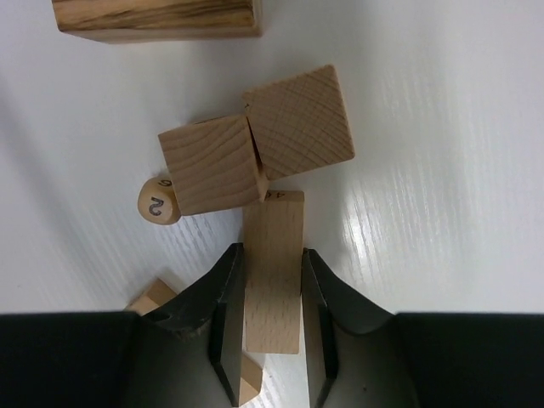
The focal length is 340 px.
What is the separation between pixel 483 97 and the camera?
4.91 inches

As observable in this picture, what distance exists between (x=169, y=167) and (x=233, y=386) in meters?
0.071

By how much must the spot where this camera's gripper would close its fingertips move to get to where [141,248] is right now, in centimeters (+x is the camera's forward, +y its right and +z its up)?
(0.5, -6.0, 0.3)

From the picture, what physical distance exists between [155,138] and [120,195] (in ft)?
0.102

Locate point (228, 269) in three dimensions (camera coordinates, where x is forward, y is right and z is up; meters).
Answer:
(0.113, -0.017, -0.021)

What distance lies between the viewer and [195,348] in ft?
0.182

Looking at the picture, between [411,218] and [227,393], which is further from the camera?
[411,218]

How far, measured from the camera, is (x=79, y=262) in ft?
0.518

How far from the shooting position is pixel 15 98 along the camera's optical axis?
0.439ft

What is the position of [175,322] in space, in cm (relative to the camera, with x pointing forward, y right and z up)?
(7.0, -2.2, -2.4)

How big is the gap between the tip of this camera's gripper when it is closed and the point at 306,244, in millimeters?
16

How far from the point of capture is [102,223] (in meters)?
0.150

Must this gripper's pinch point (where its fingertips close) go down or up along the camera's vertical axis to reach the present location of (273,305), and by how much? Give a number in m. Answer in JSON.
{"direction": "down", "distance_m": 0.020}

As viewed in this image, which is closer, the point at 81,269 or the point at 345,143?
the point at 345,143

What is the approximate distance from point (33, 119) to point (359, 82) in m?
0.133

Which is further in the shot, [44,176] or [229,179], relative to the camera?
[44,176]

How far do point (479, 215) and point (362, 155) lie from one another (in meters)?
0.057

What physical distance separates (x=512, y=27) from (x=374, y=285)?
0.113 metres

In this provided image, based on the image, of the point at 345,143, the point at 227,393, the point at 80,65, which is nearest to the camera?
the point at 227,393

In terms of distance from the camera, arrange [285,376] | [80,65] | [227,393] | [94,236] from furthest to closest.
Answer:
[285,376] > [94,236] > [80,65] > [227,393]

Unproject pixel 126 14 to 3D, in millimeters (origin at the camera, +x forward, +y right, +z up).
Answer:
(97, -45, 57)

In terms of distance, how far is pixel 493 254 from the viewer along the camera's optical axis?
0.479 ft

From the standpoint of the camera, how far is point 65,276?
6.34 inches

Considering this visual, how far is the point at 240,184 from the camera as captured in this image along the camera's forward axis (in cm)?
11.2

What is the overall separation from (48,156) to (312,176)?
11.3 cm

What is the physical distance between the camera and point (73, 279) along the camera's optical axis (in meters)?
0.161

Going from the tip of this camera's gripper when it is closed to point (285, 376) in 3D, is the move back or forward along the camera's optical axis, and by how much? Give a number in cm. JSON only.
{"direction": "forward", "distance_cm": 2.6}
